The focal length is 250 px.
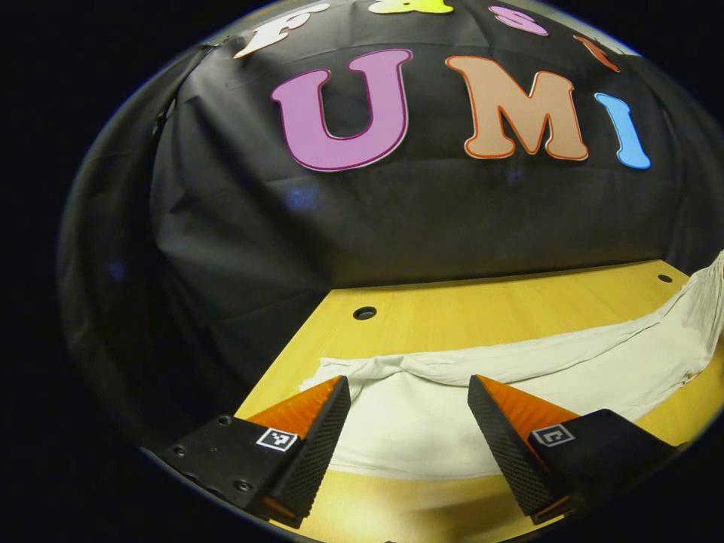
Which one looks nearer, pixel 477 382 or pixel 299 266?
pixel 477 382

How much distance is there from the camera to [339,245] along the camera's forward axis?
56.9 centimetres

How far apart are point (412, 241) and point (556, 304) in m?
0.35

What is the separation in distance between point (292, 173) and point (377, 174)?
190 mm

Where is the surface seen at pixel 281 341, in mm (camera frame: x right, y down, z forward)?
(-258, 240, 698)

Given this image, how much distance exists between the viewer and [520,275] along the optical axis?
1.665 ft

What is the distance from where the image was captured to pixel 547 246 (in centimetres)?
44.3

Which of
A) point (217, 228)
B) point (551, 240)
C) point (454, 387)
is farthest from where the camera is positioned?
point (217, 228)

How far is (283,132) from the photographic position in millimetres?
431

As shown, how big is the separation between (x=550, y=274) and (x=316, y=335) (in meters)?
0.58

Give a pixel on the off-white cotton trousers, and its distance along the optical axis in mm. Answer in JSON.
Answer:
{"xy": [530, 377], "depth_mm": 226}

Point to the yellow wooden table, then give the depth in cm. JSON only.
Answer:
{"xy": [500, 309], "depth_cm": 40.9}

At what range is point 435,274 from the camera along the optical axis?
55.7cm

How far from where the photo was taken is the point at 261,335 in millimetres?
677

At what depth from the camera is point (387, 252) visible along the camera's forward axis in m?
0.55

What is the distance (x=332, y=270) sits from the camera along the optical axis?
0.61m

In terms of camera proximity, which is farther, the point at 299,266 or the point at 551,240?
the point at 299,266

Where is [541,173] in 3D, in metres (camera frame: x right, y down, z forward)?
(0.364, -0.243, 0.364)

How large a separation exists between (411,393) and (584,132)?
685 millimetres
